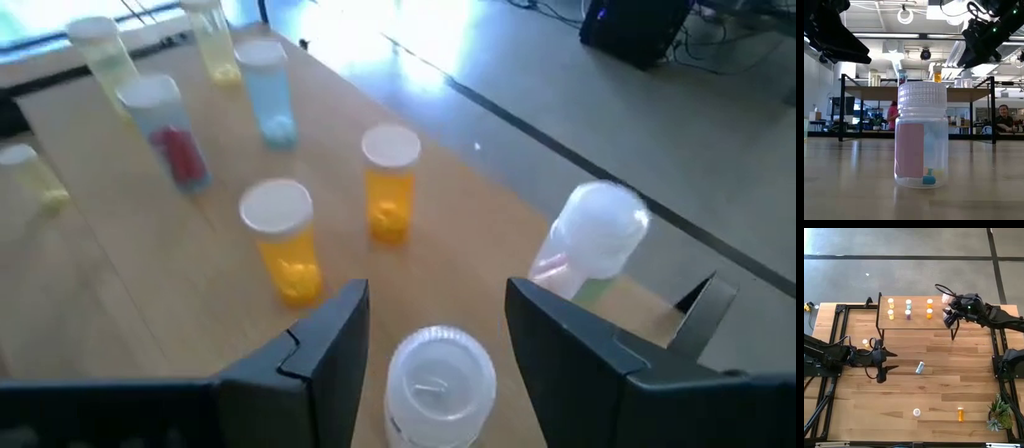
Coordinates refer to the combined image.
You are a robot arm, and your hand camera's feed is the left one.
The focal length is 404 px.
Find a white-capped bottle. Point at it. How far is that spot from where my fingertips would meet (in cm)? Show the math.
Where the fingertips would meet: pixel (444, 293), depth ≈ 10.9 cm
White-capped bottle: pixel (436, 382), depth ≈ 11.3 cm
Forward = object depth − fingertip depth = 11.3 − 10.9 = 0.4 cm
Right of the fingertips ≈ -0.2 cm
Down from the fingertips ≈ 2.6 cm
Straight-line distance = √(forward² + right² + down²) = √(0.4² + (-0.2)² + 2.6²) = 2.6 cm
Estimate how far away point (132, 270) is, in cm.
20.0
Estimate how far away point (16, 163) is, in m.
0.361
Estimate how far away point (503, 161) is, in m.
1.681
